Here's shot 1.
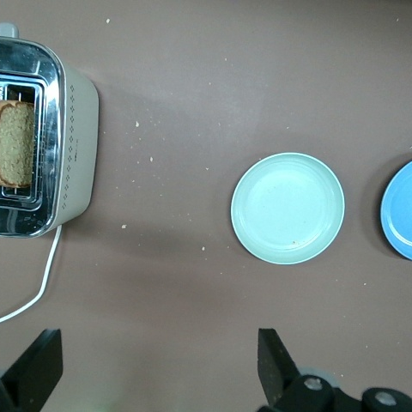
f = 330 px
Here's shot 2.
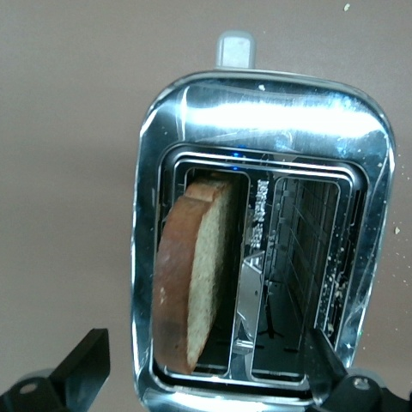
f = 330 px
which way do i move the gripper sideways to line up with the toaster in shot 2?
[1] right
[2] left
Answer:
[1] right
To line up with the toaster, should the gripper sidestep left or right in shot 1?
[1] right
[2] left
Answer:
[2] left
